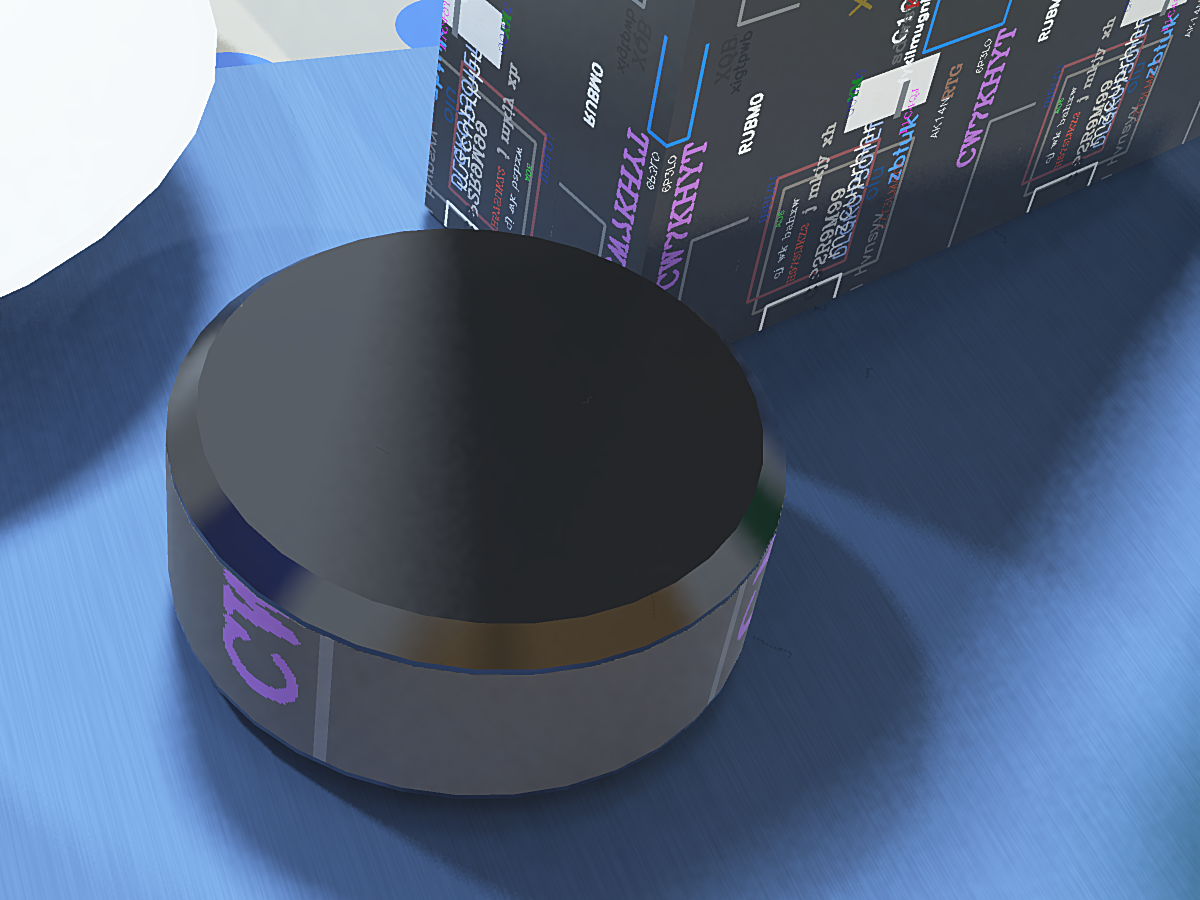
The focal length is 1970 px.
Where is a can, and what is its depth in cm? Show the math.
Location: (468, 511)
Endpoints: (167, 513), (780, 513)
Size in pixels = 780 - 167 = 613 px
True size ~ 8.1 cm
Depth = focal length * true size / size in pixels = 1970 * 8.1 / 613 = 26.0 cm
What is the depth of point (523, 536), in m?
0.252
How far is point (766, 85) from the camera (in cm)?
29.6
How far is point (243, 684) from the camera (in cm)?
26.0
